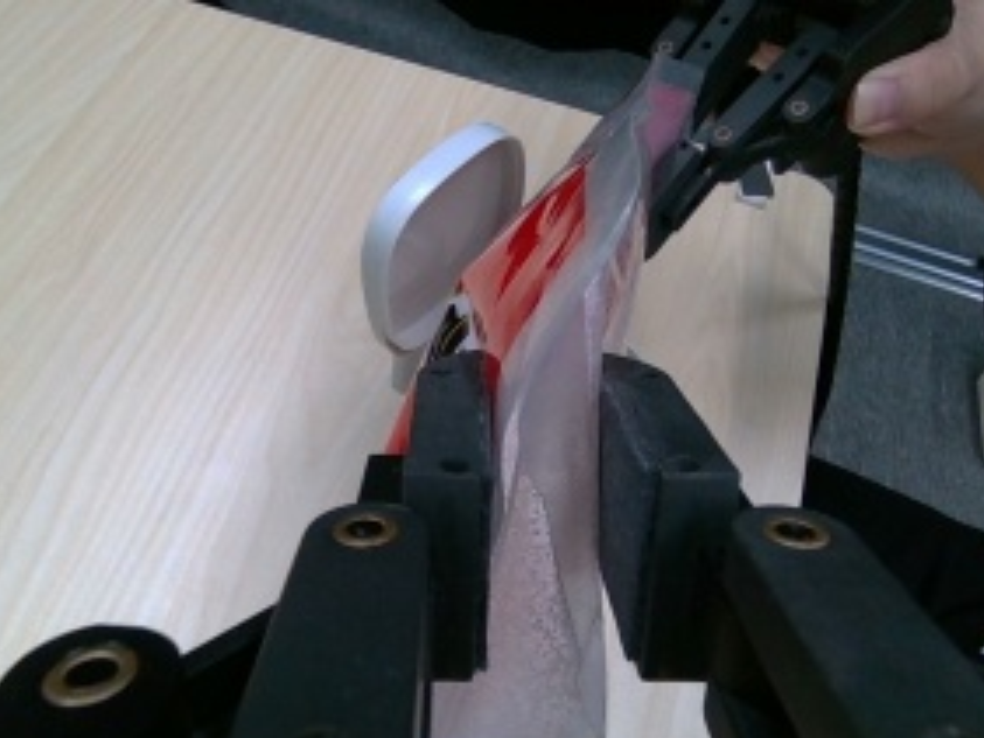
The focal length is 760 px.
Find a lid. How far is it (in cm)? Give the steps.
Pixel: (446, 204)
Endpoints: (372, 320), (498, 131)
Span in pixels = sqrt((498 - 372)^2 + (320 - 131)^2) = 227 px
True span: about 7.5 cm
Distance from the camera = focal length * true span / span in pixels = 760 * 7.5 / 227 = 25.1 cm
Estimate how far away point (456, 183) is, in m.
0.248
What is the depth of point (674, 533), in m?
0.083
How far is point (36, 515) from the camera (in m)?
0.359
